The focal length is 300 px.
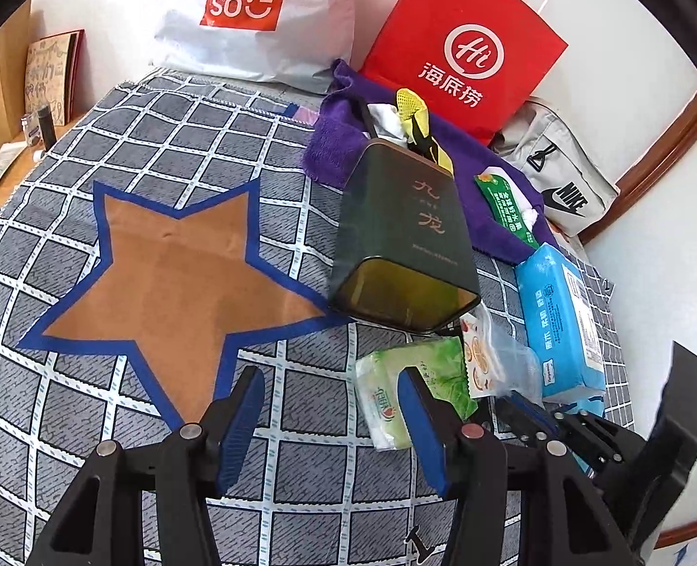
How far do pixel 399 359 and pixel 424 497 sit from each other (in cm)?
9.4

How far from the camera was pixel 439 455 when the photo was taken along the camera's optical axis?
2.71 inches

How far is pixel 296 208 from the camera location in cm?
21.4

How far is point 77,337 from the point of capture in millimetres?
110

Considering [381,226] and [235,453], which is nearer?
[235,453]

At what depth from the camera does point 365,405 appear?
151 mm

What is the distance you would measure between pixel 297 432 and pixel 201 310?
83 mm

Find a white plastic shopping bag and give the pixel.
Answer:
[248, 21]

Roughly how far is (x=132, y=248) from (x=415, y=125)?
0.247 metres

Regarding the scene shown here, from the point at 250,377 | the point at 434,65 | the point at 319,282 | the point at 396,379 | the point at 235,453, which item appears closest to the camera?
the point at 235,453

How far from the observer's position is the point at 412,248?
6.11 inches

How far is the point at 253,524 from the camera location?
10.7 cm

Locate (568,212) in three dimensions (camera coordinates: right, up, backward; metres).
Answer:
(0.434, 0.144, -0.465)

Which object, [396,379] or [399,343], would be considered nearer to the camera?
[396,379]

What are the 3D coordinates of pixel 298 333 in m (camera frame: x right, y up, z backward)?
(-0.029, -0.029, -0.171)

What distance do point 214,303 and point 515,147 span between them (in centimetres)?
52.0

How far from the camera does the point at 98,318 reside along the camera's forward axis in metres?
0.121

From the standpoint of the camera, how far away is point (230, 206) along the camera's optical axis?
194 mm
